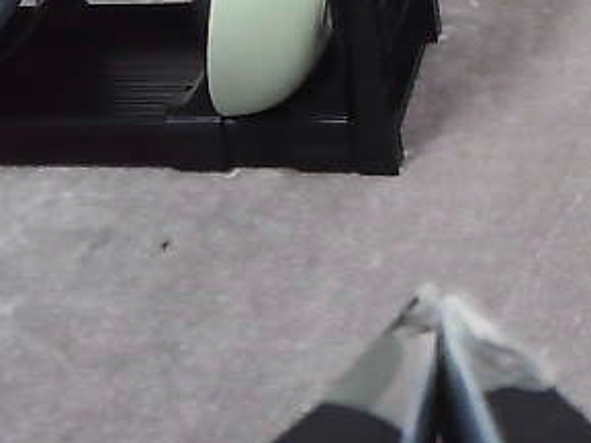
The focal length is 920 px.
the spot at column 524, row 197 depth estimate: 33 centimeters.
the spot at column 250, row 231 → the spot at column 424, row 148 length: 8 centimeters.
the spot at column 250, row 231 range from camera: 35 centimeters.
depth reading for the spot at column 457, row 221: 33 centimeters.
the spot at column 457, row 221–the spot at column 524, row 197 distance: 3 centimeters.
